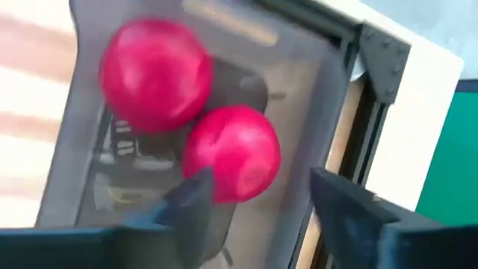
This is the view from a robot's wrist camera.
Prompt: What's the grasp width for the red fruit at pixel x=157, y=63 (m)? Number only.
Response: 0.060

